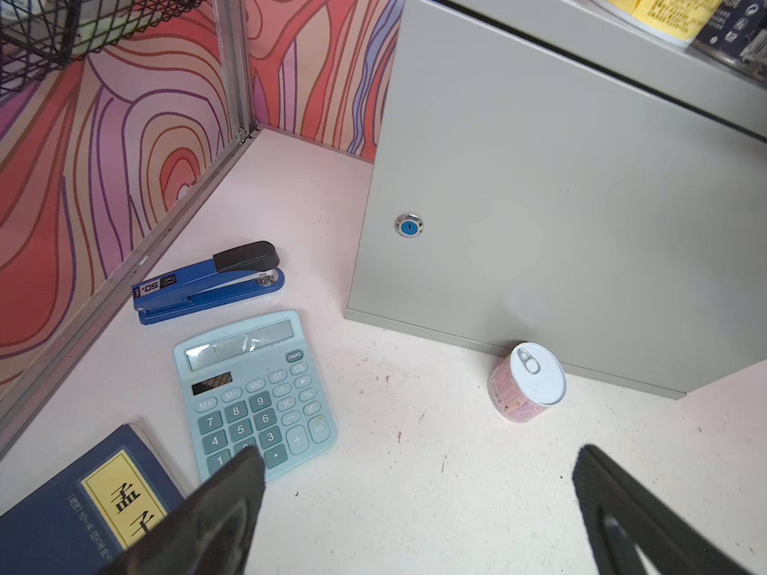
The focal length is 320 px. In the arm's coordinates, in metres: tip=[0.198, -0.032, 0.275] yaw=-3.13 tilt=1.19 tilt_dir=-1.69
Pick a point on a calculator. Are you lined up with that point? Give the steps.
Calculator: pixel (251, 384)
Where the gripper would land if it went straight down: (323, 542)
Gap right in the image ≈ -0.095 m
Gap up in the image ≈ 0.116 m
Image right, in the arm's axes = (cos(yaw), sin(yaw)) = (cos(-3.13), sin(-3.13)) = (-1.000, -0.012)
Image up, in the arm's axes = (-sin(yaw), cos(yaw)) = (0.012, -1.000)
Move = gap right · image right + gap up · image up = -0.095 · (-1.000, -0.012) + 0.116 · (0.012, -1.000) = (0.096, -0.115) m
Goal = tip + move = (0.198, -0.032) + (0.096, -0.115) = (0.294, -0.147) m
Length of the move = √(0.096² + (-0.115)²) = 0.150 m
Lined up (within 0.02 m)? 0.150 ≥ 0.02, so no
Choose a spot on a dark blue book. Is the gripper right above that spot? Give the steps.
Dark blue book: pixel (101, 504)
Where the gripper would land if it went straight down: (323, 542)
Gap right in the image ≈ -0.176 m
Gap up in the image ≈ 0.020 m
Image right, in the arm's axes = (cos(yaw), sin(yaw)) = (cos(-3.13), sin(-3.13)) = (-1.000, -0.012)
Image up, in the arm's axes = (-sin(yaw), cos(yaw)) = (0.012, -1.000)
Move = gap right · image right + gap up · image up = -0.176 · (-1.000, -0.012) + 0.020 · (0.012, -1.000) = (0.176, -0.018) m
Goal = tip + move = (0.198, -0.032) + (0.176, -0.018) = (0.374, -0.050) m
Length of the move = √(0.176² + (-0.018)²) = 0.177 m
Lined up (within 0.02 m)? 0.177 ≥ 0.02, so no
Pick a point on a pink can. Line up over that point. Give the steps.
Pink can: pixel (526, 384)
Where the gripper would land if it went straight down: (323, 542)
Gap right in the image ≈ 0.201 m
Gap up in the image ≈ 0.135 m
Image right, in the arm's axes = (cos(yaw), sin(yaw)) = (cos(-3.13), sin(-3.13)) = (-1.000, -0.012)
Image up, in the arm's axes = (-sin(yaw), cos(yaw)) = (0.012, -1.000)
Move = gap right · image right + gap up · image up = 0.201 · (-1.000, -0.012) + 0.135 · (0.012, -1.000) = (-0.199, -0.137) m
Goal = tip + move = (0.198, -0.032) + (-0.199, -0.137) = (-0.001, -0.169) m
Length of the move = √((-0.199)² + (-0.137)²) = 0.242 m
Lined up to begin with (within 0.02 m)? 0.242 ≥ 0.02, so no
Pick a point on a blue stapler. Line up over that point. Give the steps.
Blue stapler: pixel (241, 272)
Where the gripper would land if it went straight down: (323, 542)
Gap right in the image ≈ -0.138 m
Gap up in the image ≈ 0.229 m
Image right, in the arm's axes = (cos(yaw), sin(yaw)) = (cos(-3.13), sin(-3.13)) = (-1.000, -0.012)
Image up, in the arm's axes = (-sin(yaw), cos(yaw)) = (0.012, -1.000)
Move = gap right · image right + gap up · image up = -0.138 · (-1.000, -0.012) + 0.229 · (0.012, -1.000) = (0.141, -0.227) m
Goal = tip + move = (0.198, -0.032) + (0.141, -0.227) = (0.339, -0.259) m
Length of the move = √(0.141² + (-0.227)²) = 0.267 m
Lined up to begin with (within 0.02 m)? 0.267 ≥ 0.02, so no
